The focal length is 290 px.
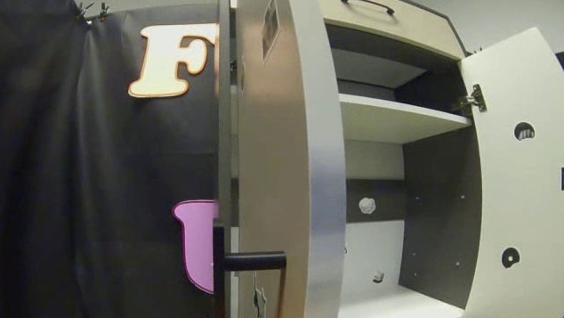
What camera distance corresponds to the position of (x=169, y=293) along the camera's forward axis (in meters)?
0.288

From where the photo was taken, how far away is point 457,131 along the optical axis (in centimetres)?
24.5

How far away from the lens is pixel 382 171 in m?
0.323

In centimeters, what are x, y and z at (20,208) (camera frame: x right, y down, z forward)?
(-24.4, 4.5, 18.0)

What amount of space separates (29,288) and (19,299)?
21 millimetres

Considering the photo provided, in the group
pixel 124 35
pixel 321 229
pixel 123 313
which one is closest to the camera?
pixel 321 229

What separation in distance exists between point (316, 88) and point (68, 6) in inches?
14.55

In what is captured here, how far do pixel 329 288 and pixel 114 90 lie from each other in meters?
0.345

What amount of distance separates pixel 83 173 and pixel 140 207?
0.085 m

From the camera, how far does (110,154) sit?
0.292 m

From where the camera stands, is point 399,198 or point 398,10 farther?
point 399,198

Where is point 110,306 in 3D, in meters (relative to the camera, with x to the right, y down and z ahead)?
(-0.205, 0.205, 0.258)

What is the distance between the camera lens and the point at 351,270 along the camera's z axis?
30.2 centimetres

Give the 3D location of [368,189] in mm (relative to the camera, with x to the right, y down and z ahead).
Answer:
(100, 36, 314)

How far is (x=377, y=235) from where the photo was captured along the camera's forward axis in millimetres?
314

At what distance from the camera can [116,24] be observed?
1.053 feet

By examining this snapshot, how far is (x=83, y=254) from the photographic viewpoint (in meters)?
0.255

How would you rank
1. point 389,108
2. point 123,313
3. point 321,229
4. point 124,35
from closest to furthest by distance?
point 321,229 → point 389,108 → point 123,313 → point 124,35

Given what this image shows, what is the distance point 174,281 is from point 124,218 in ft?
0.347

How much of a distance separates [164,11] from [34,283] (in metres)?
0.437

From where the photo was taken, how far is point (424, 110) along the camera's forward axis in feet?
0.692

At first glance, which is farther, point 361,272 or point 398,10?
point 361,272

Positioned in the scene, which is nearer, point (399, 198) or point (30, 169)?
point (30, 169)
